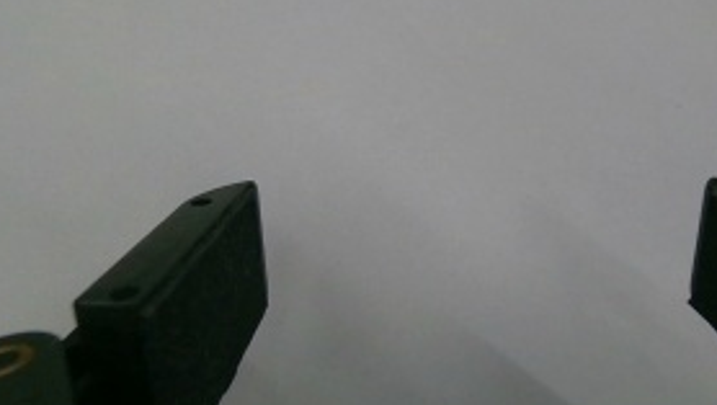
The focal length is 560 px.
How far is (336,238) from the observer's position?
134 millimetres

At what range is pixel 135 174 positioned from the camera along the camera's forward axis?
0.442 ft

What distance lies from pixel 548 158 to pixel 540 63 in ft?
0.134

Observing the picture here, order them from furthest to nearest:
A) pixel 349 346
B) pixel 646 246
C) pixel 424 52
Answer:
1. pixel 424 52
2. pixel 646 246
3. pixel 349 346

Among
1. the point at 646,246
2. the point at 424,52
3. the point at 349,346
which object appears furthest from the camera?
the point at 424,52

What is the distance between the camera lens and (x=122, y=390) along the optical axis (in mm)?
67

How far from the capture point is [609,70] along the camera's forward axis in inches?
7.25

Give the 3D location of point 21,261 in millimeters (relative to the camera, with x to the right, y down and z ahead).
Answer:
(-66, 11, 121)

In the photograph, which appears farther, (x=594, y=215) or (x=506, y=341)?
(x=594, y=215)

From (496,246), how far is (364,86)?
0.194 feet

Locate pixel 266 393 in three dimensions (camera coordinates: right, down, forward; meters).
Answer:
(-0.017, 0.037, 0.114)

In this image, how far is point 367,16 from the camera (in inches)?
6.95

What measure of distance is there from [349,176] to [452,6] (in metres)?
0.082

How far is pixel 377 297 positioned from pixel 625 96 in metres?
0.115

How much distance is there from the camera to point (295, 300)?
125 mm

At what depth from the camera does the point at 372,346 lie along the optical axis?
12.2 cm

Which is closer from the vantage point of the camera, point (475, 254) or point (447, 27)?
point (475, 254)

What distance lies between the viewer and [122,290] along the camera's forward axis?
6.7 cm

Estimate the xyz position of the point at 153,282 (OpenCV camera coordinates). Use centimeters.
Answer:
(-2.3, 0.9, 6.8)

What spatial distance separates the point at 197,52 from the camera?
0.157m

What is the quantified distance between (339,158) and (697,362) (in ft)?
0.339

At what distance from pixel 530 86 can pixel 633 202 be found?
0.048 meters

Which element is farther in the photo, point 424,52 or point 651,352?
point 424,52
